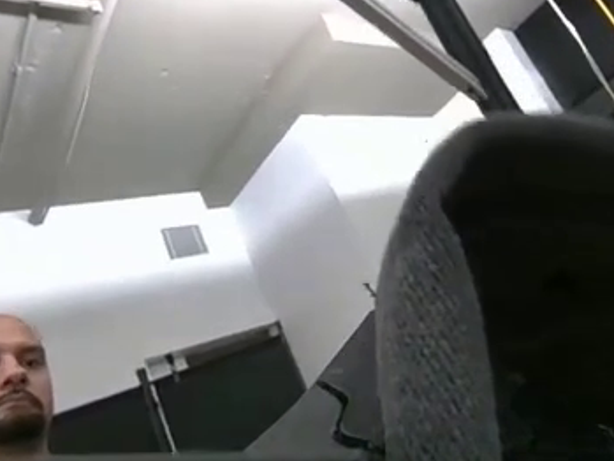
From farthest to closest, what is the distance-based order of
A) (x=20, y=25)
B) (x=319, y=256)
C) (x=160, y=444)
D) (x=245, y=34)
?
(x=319, y=256) > (x=245, y=34) > (x=20, y=25) > (x=160, y=444)

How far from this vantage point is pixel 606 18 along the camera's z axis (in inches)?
172.80

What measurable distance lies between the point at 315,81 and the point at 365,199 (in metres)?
0.941

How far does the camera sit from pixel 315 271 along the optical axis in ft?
14.261

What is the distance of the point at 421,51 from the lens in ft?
2.380

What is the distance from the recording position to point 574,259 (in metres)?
0.131

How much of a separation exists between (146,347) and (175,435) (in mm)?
2016

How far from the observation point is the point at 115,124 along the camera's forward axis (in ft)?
12.640

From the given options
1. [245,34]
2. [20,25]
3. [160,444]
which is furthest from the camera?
[245,34]

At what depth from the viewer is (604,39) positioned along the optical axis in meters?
4.414

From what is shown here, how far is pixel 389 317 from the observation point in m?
0.077

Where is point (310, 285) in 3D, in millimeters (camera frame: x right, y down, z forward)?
(37, 425, 4388)

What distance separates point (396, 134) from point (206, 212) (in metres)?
1.791

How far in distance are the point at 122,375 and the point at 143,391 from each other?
1.828 meters

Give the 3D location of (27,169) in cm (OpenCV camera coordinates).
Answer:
(-181.9, -39.6, 388.6)

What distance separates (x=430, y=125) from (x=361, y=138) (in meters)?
0.941

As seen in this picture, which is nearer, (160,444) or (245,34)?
(160,444)

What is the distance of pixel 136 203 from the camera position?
4776mm

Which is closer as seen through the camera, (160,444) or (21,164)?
(160,444)

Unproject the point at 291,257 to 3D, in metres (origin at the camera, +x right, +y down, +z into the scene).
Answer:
(-0.114, 0.217, 4.552)

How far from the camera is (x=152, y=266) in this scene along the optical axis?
4.499 meters

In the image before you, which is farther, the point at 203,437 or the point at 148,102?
the point at 148,102

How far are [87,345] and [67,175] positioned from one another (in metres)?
1.210
